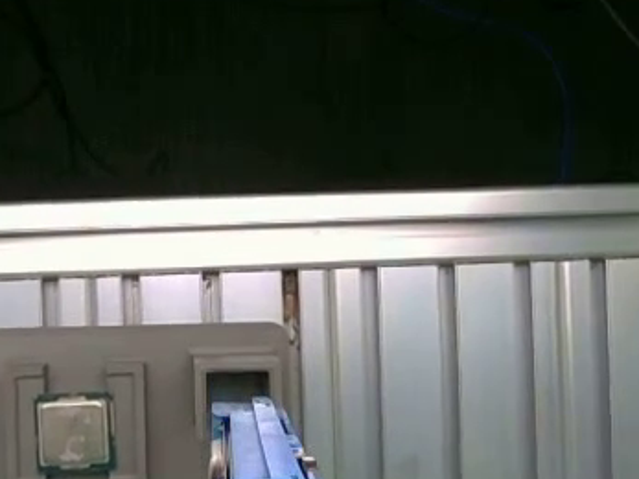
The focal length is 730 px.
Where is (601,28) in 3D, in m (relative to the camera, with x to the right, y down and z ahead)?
(0.474, -0.357, 1.320)

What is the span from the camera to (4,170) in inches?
44.75

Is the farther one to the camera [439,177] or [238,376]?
[439,177]

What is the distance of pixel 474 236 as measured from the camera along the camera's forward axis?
384mm

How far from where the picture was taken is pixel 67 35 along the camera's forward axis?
1.162m

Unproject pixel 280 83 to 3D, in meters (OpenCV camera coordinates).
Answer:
(-0.066, -0.256, 1.217)

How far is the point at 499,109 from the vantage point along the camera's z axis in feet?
4.207

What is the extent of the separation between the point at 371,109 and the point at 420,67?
0.111m

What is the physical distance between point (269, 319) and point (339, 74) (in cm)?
92.7

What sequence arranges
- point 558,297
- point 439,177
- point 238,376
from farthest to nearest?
1. point 439,177
2. point 558,297
3. point 238,376

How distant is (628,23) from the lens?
132.9 cm

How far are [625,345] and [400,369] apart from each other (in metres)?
0.119

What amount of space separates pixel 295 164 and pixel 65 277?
2.891ft

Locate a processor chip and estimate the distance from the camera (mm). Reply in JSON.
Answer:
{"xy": [76, 435], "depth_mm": 325}

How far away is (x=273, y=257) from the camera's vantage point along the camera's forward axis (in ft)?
1.204

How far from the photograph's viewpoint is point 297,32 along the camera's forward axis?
122.5 centimetres

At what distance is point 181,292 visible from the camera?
1.173ft

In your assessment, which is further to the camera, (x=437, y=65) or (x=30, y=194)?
(x=437, y=65)
